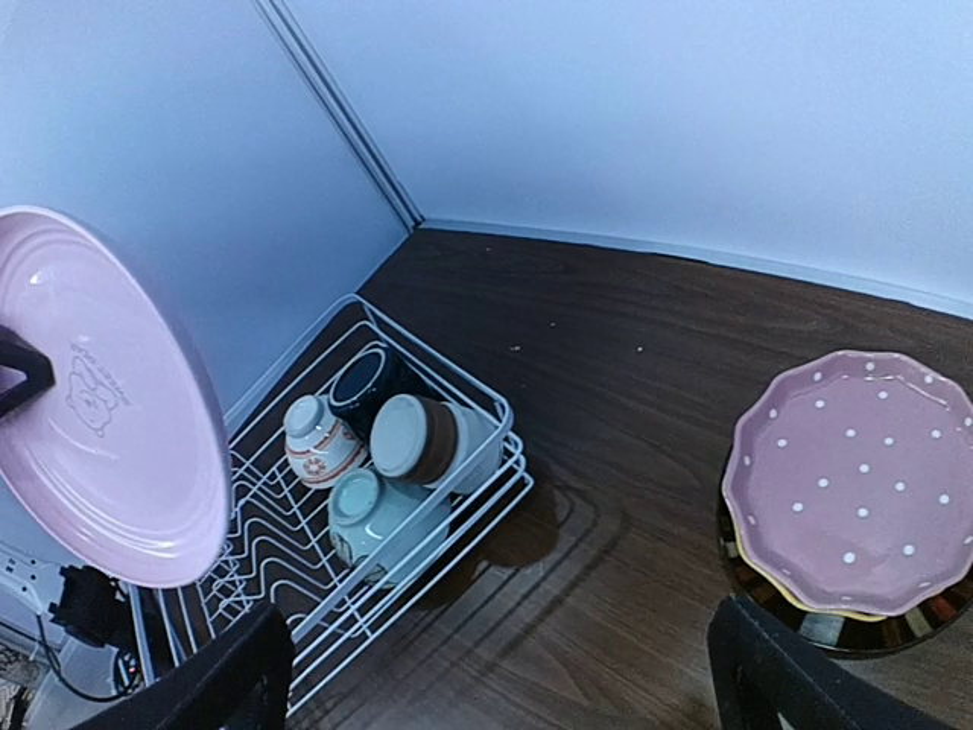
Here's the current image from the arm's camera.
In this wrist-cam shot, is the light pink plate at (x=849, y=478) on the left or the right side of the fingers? right
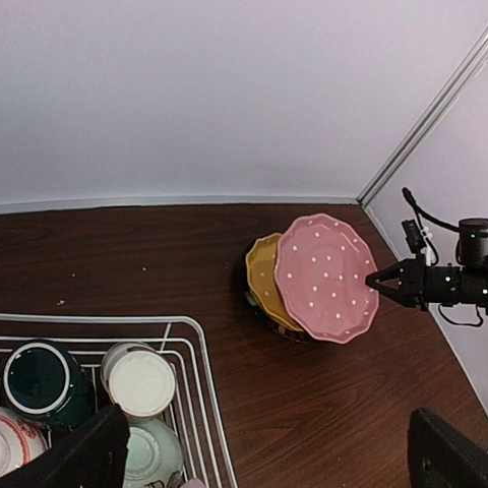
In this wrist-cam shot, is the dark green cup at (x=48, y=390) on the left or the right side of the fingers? left
